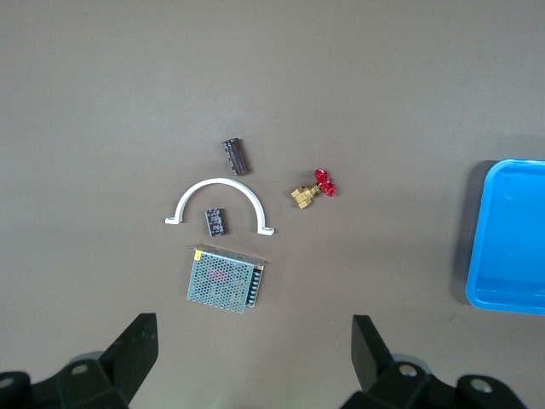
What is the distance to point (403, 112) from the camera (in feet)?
1.849

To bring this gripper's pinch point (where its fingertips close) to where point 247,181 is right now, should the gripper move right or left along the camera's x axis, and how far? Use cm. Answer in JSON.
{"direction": "left", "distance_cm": 4.0}

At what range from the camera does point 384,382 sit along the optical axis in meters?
0.099

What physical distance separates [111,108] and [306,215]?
40.7 cm

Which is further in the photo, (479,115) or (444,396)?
(479,115)

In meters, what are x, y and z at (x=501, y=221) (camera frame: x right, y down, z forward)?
(0.399, 0.023, 0.576)

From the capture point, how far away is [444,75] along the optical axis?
549mm

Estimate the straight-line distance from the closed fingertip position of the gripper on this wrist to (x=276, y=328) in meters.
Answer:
0.511

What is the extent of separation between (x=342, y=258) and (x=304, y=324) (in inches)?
5.94

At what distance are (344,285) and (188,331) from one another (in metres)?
0.323

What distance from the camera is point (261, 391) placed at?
670 mm

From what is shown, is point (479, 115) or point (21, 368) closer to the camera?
point (479, 115)

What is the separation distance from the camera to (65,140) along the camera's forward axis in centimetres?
61.8

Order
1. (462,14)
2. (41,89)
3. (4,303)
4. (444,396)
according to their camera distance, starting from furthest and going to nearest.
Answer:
1. (4,303)
2. (41,89)
3. (462,14)
4. (444,396)

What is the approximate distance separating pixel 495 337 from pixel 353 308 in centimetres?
26.9

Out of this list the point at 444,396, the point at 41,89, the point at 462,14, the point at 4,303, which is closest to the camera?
the point at 444,396

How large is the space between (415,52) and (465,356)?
56.3 cm

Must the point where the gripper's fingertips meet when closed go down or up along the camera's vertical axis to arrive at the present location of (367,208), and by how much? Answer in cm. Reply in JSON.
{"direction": "up", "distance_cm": 6.2}

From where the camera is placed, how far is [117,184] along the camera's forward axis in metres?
0.624

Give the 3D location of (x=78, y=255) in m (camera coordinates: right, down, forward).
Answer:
(-0.392, 0.094, 0.654)

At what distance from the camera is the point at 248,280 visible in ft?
1.974

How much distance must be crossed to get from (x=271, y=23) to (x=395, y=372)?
1.916 ft

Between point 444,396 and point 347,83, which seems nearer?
point 444,396

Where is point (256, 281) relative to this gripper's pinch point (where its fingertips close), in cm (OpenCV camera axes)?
(-2.4, 7.3, 44.6)

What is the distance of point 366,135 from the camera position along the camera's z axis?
0.574 m

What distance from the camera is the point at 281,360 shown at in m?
0.655

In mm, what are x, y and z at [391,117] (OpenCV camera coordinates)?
(200, -157, 566)
